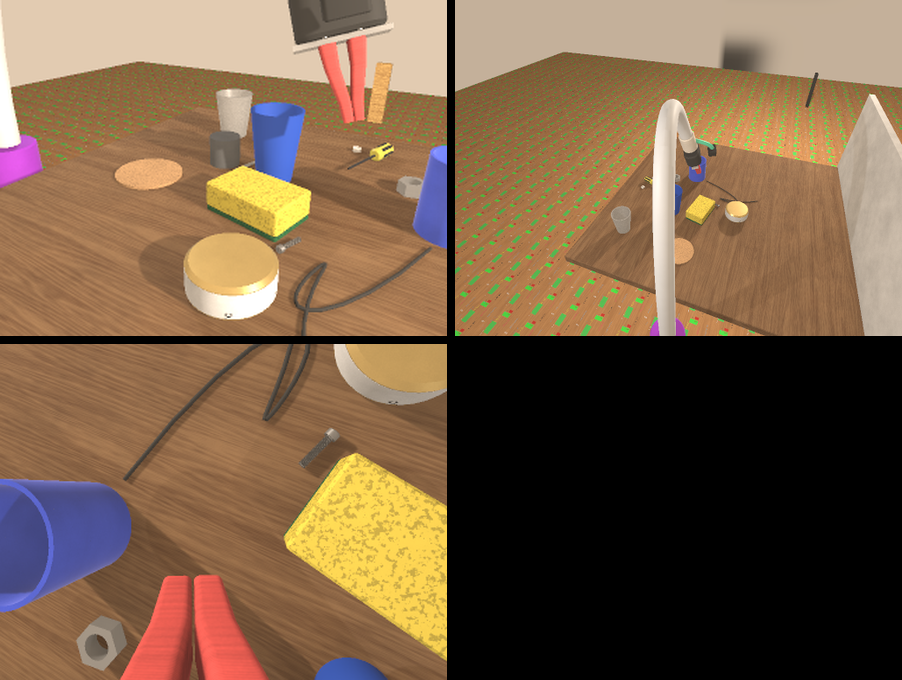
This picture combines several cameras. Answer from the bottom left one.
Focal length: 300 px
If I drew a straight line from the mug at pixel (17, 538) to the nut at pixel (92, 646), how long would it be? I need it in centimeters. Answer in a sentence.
The vector from the mug at pixel (17, 538) to the nut at pixel (92, 646) has a length of 10.7 centimeters.
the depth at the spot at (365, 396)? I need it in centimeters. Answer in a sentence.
The spot at (365, 396) lies at roughly 20.7 centimeters from the camera.
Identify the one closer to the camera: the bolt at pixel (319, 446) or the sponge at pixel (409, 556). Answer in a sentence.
Between the sponge at pixel (409, 556) and the bolt at pixel (319, 446), the nearer to the camera turns out to be the sponge.
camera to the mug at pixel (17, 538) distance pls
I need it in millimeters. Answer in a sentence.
Looking through the camera, the mug at pixel (17, 538) is about 209 millimeters away.
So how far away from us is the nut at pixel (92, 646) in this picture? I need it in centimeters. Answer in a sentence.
The depth of the nut at pixel (92, 646) is 24.7 centimeters.
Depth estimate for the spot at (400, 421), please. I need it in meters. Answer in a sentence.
The estimated depth of the spot at (400, 421) from the camera is 0.210 meters.
